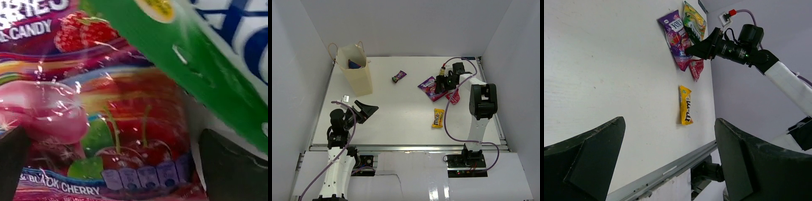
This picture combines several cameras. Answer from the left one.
What distance separates pixel (247, 83) from pixel (170, 29)? Answer in cm. Roughly is fine.
3 cm
What's the camera's distance to pixel (247, 83)? Answer in cm. Roughly is fine.
10 cm
For this image, determine the depth of pixel (241, 116). Answer in cm. Roughly is fine.
10 cm
